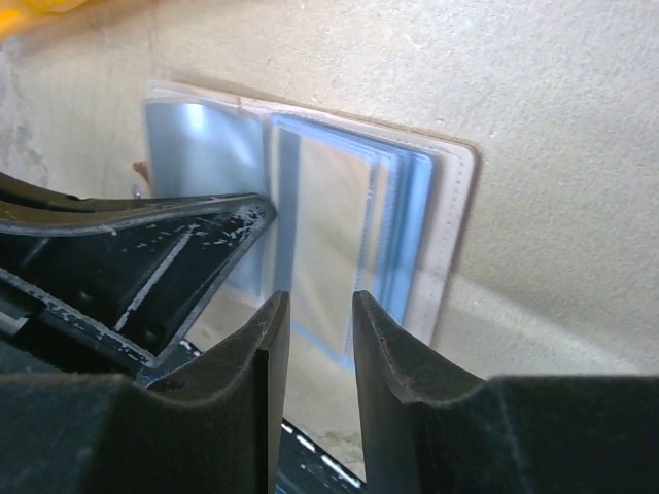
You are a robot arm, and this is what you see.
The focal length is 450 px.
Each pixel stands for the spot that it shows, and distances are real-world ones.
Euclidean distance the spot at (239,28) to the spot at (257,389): 15.6 centimetres
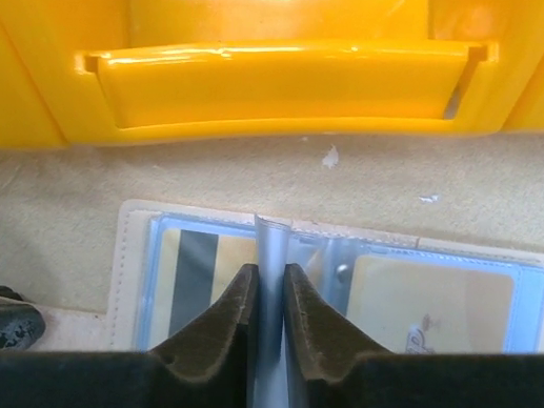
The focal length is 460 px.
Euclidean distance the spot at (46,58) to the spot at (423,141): 11.6 centimetres
